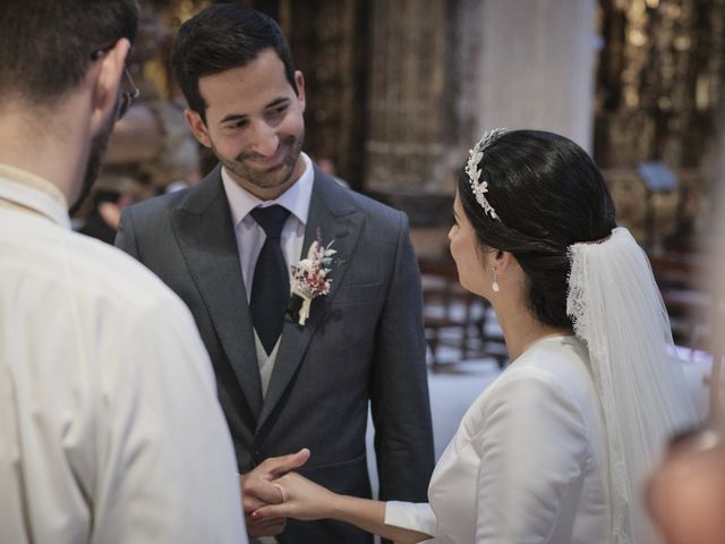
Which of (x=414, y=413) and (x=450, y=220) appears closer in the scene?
(x=414, y=413)

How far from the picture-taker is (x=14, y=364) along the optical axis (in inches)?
47.4

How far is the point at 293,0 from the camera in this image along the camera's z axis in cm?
1465

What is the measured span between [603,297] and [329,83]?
12704mm

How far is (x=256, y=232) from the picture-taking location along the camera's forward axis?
259 centimetres

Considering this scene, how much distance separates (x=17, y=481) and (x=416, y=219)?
38.2 ft

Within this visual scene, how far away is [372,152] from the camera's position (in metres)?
13.3

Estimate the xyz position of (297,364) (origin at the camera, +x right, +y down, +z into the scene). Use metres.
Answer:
(-0.15, 0.22, 2.44)

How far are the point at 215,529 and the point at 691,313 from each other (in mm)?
8621

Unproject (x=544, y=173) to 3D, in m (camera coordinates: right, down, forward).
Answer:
(0.37, -0.20, 2.11)

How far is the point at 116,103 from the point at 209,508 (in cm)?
55

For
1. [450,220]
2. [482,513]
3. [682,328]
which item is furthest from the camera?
[450,220]

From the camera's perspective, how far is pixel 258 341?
2.51 meters

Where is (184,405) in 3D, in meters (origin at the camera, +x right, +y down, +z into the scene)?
(-0.21, 0.16, 1.24)

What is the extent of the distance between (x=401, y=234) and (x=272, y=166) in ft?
1.25

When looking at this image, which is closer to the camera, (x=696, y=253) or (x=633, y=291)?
(x=633, y=291)

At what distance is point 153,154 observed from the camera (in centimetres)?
576

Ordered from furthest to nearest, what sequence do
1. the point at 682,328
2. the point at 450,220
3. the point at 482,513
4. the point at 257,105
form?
the point at 450,220 → the point at 682,328 → the point at 257,105 → the point at 482,513

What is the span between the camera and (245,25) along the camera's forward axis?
2480mm

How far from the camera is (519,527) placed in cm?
194

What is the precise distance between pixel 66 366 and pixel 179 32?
4.85 feet

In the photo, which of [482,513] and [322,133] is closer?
[482,513]

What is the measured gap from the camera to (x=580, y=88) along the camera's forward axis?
10.9 meters
